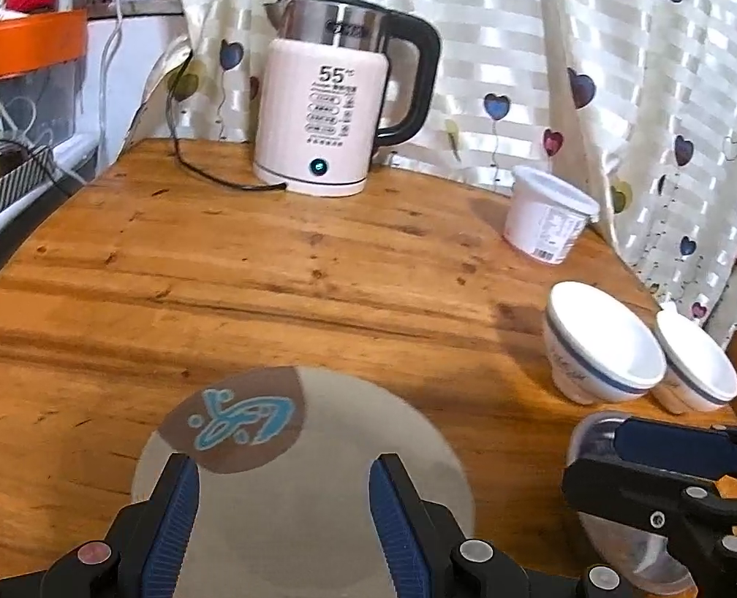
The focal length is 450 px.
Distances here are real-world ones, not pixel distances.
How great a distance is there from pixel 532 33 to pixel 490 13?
77 mm

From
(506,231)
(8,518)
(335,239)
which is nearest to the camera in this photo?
(8,518)

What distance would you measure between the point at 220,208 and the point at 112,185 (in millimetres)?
139

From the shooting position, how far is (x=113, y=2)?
0.506 meters

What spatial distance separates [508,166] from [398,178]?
0.232 meters

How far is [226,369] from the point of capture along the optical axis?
0.264 meters

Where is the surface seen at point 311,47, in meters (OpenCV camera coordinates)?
(-0.047, -0.271, 0.427)

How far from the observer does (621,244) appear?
31.10 inches

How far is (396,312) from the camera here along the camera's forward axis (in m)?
0.358

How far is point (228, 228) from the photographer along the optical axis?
408 millimetres

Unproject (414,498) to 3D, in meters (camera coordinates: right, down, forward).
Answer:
(0.012, 0.045, 0.096)

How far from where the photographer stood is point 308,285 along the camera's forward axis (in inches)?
14.19

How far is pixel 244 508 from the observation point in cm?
17.2

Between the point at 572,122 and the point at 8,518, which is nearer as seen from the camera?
the point at 8,518

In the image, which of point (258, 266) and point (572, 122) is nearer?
point (258, 266)

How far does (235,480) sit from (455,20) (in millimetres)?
683

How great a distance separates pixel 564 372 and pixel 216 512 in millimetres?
253

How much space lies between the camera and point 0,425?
0.181 m

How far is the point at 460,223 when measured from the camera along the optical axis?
0.556 m

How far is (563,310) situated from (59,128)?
0.703m

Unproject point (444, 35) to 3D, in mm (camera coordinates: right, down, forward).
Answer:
(134, -404, 601)

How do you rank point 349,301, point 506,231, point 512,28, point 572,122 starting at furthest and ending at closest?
point 572,122 > point 512,28 > point 506,231 > point 349,301

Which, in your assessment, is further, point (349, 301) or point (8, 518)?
point (349, 301)
